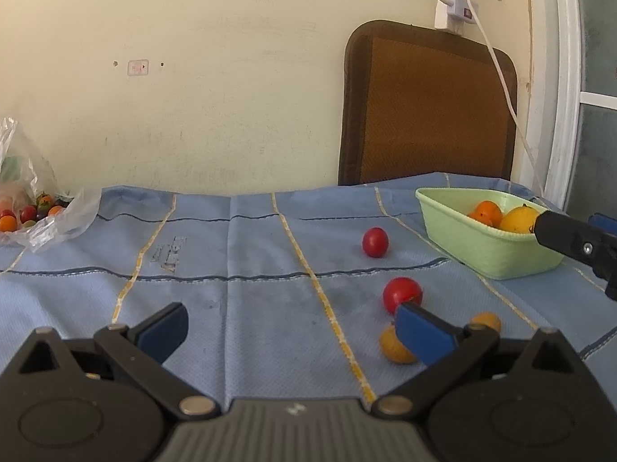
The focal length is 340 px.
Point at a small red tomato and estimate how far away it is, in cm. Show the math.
Location: (400, 291)
Endpoints: (382, 300), (420, 287)
Span in the image = √((420 - 382)² + (300 - 287)²) = 40 px
Actual span ≈ 2.9 cm
Distance from the camera = focal length × actual span / span in the image = 340 × 2.9 / 40 = 24.6 cm
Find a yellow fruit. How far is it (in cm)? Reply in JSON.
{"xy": [390, 351], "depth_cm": 18.8}
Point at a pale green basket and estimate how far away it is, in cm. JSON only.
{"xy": [497, 254], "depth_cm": 26.6}
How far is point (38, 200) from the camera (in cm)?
38.7
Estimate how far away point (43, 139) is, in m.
0.43
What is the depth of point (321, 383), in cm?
17.3
